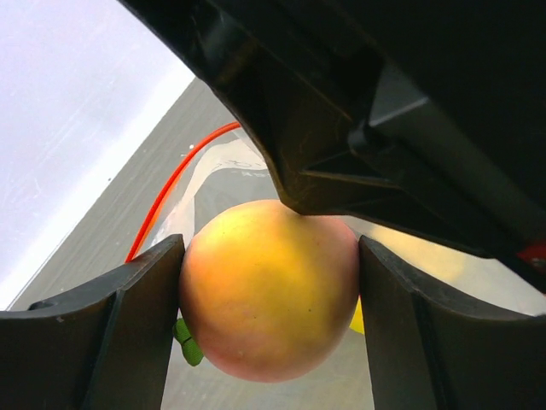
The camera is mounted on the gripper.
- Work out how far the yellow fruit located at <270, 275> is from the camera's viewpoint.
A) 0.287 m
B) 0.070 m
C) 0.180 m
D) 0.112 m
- D
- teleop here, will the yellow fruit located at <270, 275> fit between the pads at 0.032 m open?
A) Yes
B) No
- B
